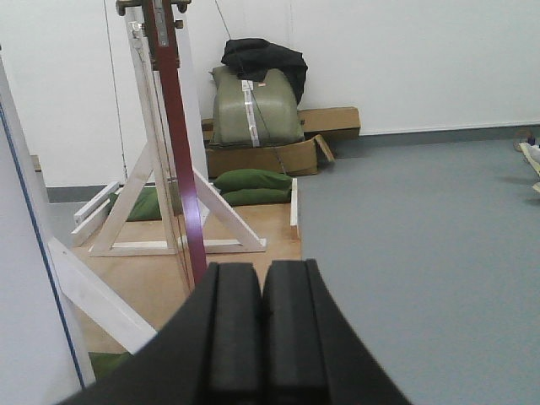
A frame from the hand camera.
Compute the depth of pixel (299, 121) in camera coordinates. A rough figure will do. I'd say 2.8 metres.
Would pixel (233, 157) be more than 5.3 metres from the camera in this shot? no
How much distance lies between pixel (233, 157) and pixel (499, 14), point to point? A rough figure will do. roughly 2.0 metres
Tell me the distance from the viewpoint to pixel (401, 224). A rough figure will do. Around 2.1 metres.
how far between pixel (401, 224) and pixel (299, 121)
A rough figure will do. ~1.0 metres
So which is further, pixel (363, 123) or pixel (449, 199)? Pixel (363, 123), it's more distant.
